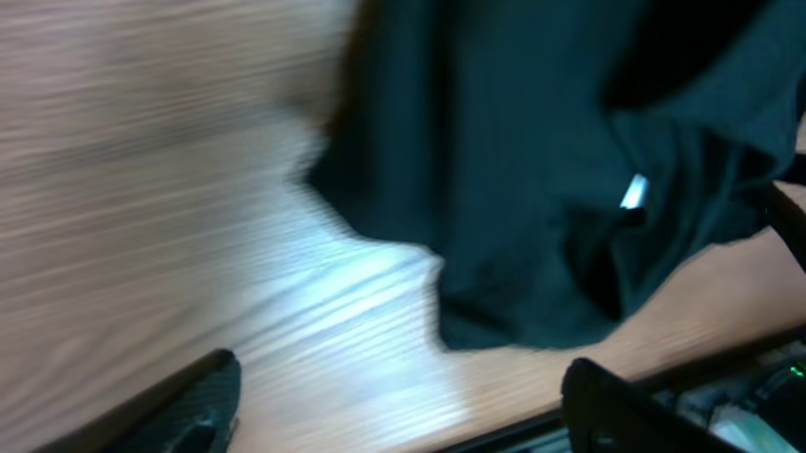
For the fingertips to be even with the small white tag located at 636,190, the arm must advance 147 mm.
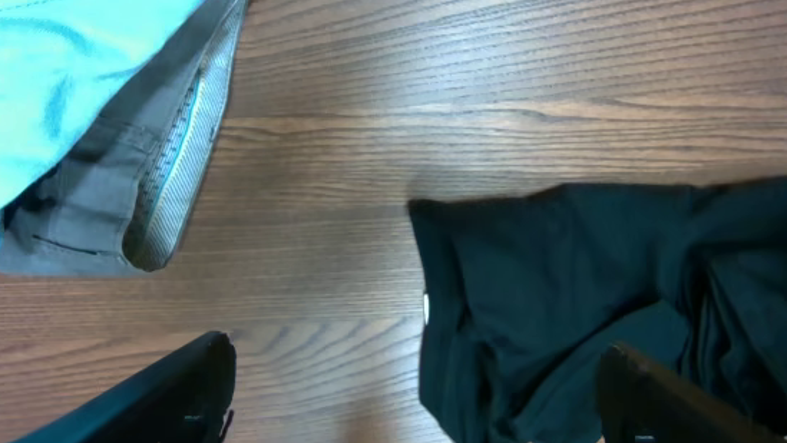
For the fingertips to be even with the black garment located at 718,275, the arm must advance 200 mm.
